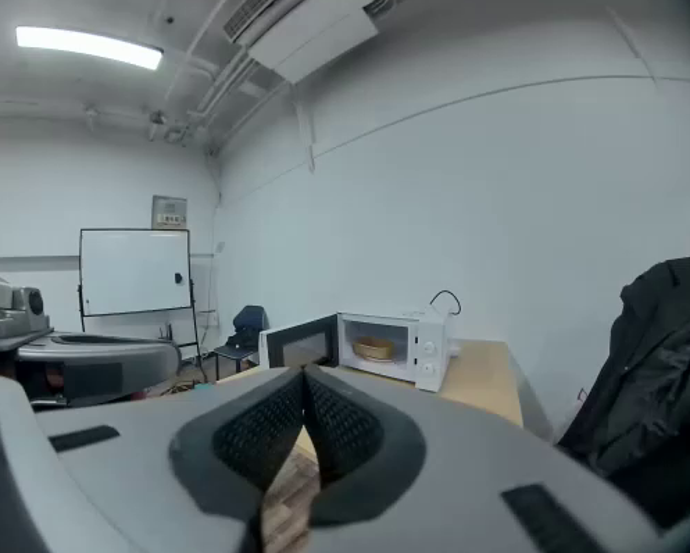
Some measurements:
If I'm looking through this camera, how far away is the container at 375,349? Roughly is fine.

0.8 m.

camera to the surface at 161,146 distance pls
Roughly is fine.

1.7 m.

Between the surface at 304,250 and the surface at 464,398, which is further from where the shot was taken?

The surface at 304,250.

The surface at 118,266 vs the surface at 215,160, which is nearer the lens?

The surface at 118,266.

